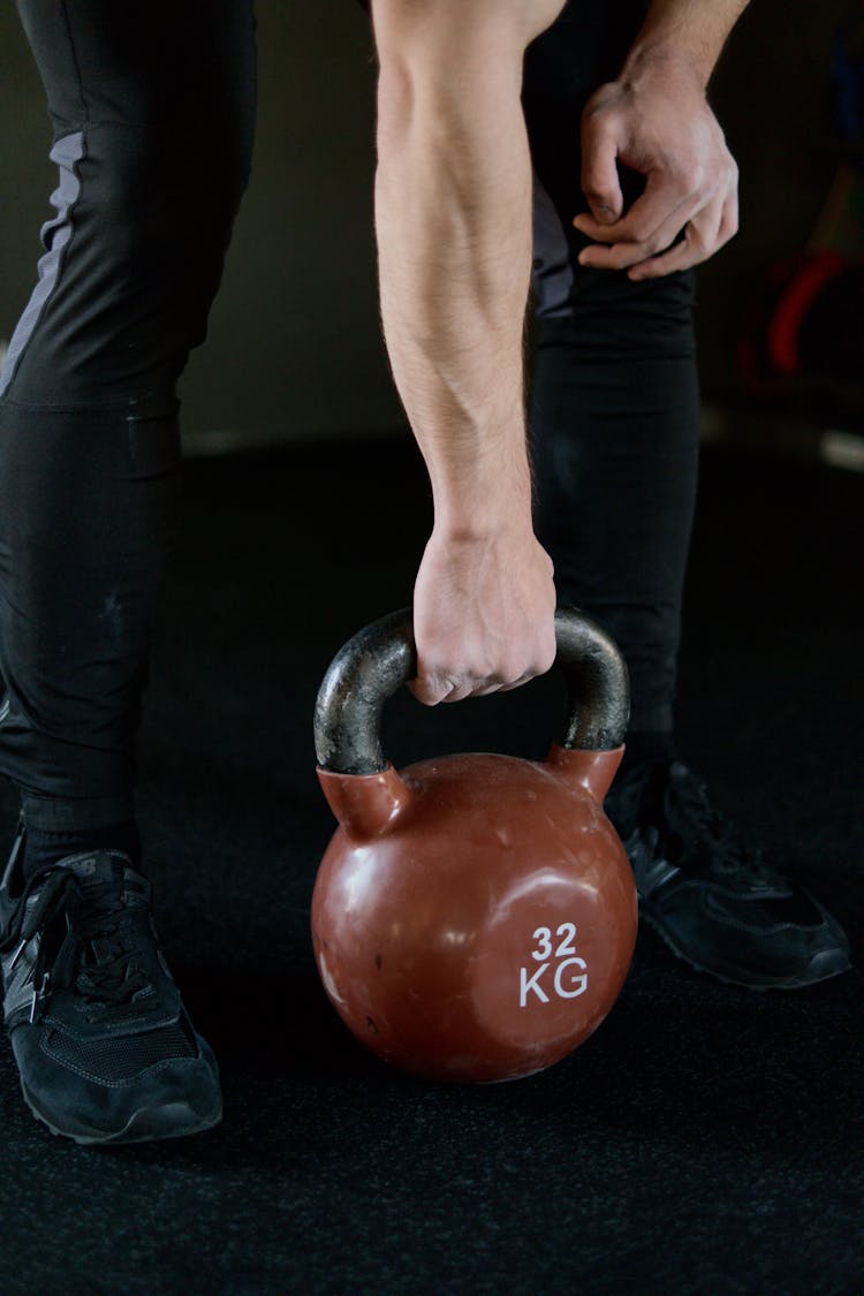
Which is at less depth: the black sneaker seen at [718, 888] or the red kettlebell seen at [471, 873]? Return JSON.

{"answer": "red kettlebell"}

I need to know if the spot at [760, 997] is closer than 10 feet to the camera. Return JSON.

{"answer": true}

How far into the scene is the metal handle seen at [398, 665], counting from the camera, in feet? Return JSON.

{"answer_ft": 4.2}

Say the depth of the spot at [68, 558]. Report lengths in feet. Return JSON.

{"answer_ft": 4.5}

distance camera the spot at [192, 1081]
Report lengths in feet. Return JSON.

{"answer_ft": 4.3}

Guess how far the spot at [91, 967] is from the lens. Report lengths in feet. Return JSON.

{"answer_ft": 4.5}

